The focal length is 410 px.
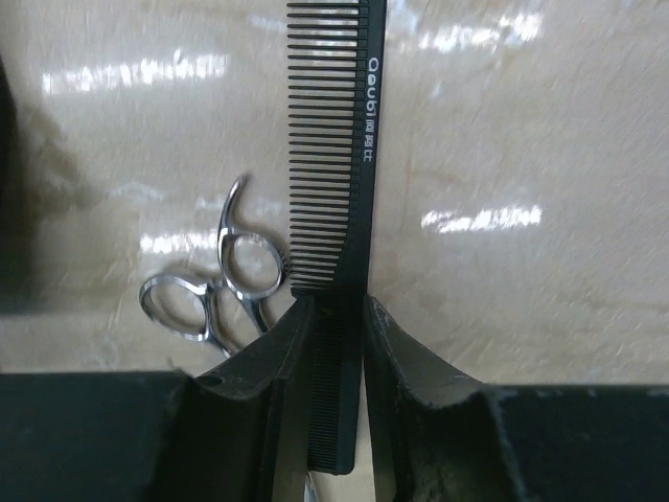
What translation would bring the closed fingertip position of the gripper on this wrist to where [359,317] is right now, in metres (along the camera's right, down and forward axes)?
(0.007, 0.004, 0.003)

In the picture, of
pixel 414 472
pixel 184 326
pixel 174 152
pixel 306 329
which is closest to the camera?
pixel 414 472

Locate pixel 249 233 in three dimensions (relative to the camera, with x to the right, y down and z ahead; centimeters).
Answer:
(-3.3, -0.8, 14.5)

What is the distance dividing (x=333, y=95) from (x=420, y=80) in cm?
2.7

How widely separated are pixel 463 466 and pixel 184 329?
0.453 ft

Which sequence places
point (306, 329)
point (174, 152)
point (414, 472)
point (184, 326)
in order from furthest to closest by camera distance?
point (184, 326) → point (174, 152) → point (306, 329) → point (414, 472)

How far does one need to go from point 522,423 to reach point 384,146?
111 mm

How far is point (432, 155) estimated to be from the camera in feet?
0.434

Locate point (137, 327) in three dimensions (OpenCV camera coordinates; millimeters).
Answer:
(-81, 28, 161)

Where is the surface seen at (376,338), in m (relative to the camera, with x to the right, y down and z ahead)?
(0.009, 0.021, 0.105)

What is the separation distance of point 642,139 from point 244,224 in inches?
5.18

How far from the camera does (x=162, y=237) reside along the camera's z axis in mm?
147

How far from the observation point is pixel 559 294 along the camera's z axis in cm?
14.6

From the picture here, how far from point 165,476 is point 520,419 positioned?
3.0cm

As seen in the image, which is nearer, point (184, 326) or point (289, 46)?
point (289, 46)

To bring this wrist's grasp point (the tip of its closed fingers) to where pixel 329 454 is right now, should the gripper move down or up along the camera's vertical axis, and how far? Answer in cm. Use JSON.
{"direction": "down", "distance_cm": 6.6}

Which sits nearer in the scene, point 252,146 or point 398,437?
point 398,437

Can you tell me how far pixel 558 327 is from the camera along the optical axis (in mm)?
150

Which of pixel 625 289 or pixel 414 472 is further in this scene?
pixel 625 289

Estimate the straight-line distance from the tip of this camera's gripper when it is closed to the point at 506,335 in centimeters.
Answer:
6.3

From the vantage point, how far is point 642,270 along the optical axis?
0.141 meters

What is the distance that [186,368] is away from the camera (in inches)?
6.53

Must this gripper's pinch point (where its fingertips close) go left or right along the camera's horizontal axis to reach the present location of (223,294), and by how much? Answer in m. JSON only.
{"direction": "left", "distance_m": 0.043}

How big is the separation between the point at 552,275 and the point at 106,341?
0.565ft

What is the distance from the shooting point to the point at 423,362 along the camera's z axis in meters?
0.087

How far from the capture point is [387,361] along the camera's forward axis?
8.8 centimetres

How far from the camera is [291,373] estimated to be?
0.086 meters
